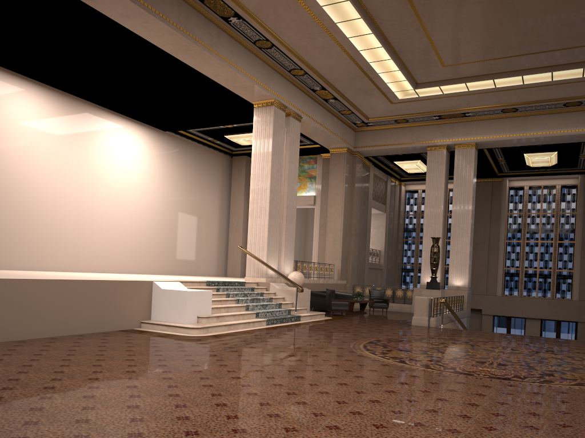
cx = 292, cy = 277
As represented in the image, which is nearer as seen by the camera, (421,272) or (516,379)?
(516,379)

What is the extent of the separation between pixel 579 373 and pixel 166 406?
610 cm

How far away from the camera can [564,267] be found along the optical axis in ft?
76.7

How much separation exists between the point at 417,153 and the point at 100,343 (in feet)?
51.8

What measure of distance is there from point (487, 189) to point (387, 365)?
775 inches

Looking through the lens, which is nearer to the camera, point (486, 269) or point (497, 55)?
point (497, 55)

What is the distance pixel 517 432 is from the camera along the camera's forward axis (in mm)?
4304

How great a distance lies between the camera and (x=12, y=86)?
1362 centimetres

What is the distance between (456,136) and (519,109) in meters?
2.26

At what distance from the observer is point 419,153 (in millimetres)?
20857

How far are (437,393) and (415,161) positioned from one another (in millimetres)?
17900

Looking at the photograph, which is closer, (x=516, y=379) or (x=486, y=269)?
(x=516, y=379)

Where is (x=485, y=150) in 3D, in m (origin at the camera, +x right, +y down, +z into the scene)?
(7.61, -4.96, 19.80)

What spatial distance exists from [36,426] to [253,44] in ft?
38.9

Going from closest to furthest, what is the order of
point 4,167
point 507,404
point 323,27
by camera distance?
1. point 507,404
2. point 323,27
3. point 4,167

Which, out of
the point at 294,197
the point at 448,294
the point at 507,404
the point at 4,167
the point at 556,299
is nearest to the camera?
the point at 507,404

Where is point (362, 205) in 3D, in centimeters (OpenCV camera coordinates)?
(301, -306, 2164)

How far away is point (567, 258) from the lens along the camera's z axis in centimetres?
2332

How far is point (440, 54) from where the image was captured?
13705 millimetres

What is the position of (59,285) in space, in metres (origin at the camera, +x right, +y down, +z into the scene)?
(-3.94, 0.15, 8.49)

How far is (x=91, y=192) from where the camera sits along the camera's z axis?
16.1m

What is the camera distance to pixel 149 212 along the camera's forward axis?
1835 centimetres

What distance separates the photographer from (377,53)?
1354 centimetres
